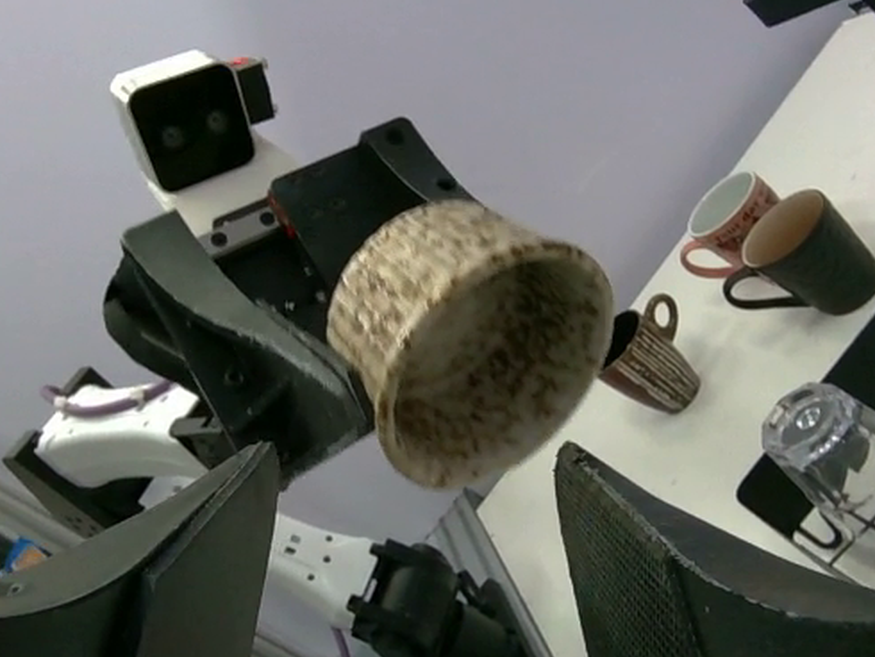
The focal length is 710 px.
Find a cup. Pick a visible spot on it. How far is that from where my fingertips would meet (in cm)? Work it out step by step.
Where the fingertips would meet: at (412, 438), depth ≈ 14.9 cm
Cup: at (470, 340), depth ≈ 20.0 cm
Ahead = object depth − fingertip depth = 20.0 − 14.9 = 5.1 cm
Right of the fingertips ≈ 1.6 cm
Down from the fingertips ≈ -2.2 cm
Straight-line distance = √(ahead² + right² + down²) = √(5.1² + 1.6² + (-2.2)²) = 5.8 cm
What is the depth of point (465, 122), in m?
0.785
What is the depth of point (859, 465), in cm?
33.8
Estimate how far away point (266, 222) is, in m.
0.261
